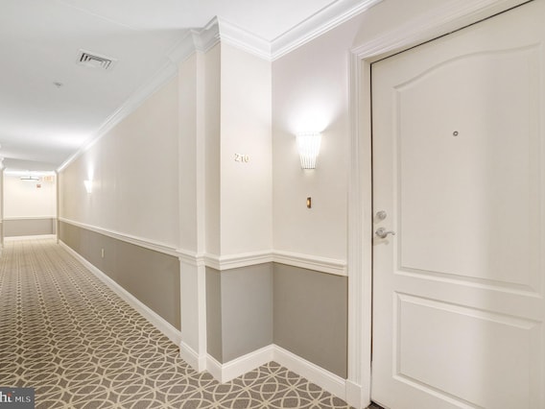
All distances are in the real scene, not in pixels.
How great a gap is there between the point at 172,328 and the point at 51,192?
40.2 feet

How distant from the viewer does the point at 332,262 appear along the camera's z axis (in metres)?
2.04

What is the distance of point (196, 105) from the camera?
2.41m

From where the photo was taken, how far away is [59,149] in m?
6.93

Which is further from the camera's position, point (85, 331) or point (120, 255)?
point (120, 255)

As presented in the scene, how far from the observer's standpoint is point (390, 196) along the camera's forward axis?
1.86 m

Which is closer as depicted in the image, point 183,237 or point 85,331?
point 183,237

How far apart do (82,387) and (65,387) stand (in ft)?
0.36

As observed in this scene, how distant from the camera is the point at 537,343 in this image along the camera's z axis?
53.4 inches

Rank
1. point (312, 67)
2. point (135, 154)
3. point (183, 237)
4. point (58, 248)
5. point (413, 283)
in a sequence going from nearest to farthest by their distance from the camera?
point (413, 283) < point (312, 67) < point (183, 237) < point (135, 154) < point (58, 248)

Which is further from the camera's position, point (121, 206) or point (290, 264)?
point (121, 206)

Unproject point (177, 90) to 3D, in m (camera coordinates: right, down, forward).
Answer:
(-0.85, -1.02, 2.81)

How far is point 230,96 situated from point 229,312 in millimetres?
1584

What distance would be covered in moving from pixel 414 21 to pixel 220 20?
1255 millimetres

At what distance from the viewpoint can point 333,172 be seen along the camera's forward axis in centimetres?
205

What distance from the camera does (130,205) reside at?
3.95 metres

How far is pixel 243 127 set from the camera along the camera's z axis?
7.75 feet

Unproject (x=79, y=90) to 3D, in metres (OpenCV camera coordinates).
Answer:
(-2.12, -1.25, 3.46)

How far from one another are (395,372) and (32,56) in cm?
365

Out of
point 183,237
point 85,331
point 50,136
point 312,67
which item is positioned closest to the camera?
point 312,67

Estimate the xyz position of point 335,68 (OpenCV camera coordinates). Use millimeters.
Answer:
(412, -888, 2041)

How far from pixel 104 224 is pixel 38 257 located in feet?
12.7

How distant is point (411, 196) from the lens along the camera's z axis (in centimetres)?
176
